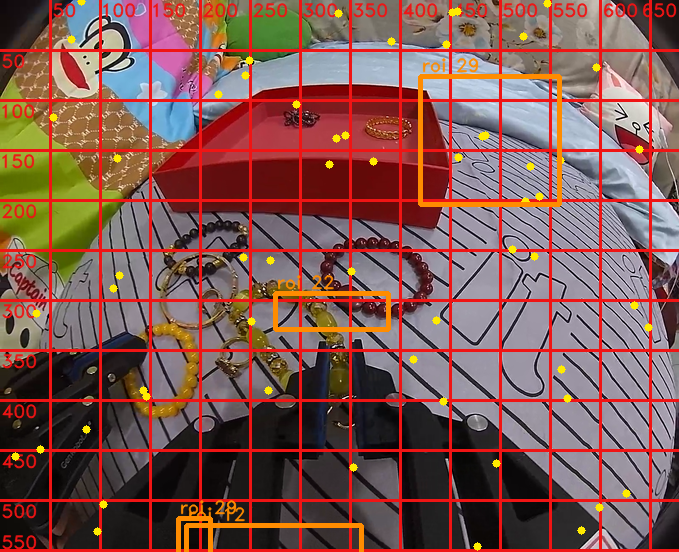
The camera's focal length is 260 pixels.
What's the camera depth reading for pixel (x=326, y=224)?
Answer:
That's 0.186 metres.
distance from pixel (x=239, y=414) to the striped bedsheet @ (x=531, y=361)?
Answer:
My estimate is 0.166 metres.
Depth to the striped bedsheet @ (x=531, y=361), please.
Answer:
Somewhere near 0.120 metres.
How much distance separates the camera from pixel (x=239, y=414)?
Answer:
Its depth is about 0.118 metres.
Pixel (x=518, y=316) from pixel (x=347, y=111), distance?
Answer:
It comes to 0.338 metres.
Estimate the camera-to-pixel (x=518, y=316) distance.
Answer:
0.137 metres or so.
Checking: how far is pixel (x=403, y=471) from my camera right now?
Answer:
Close to 0.051 metres.
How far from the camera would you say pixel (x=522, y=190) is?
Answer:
0.209 metres or so.
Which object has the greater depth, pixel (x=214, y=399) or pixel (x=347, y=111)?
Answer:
My answer is pixel (x=347, y=111).
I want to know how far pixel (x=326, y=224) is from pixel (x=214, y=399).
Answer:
It comes to 0.137 metres.
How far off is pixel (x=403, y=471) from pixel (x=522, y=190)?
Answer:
approx 0.272 metres
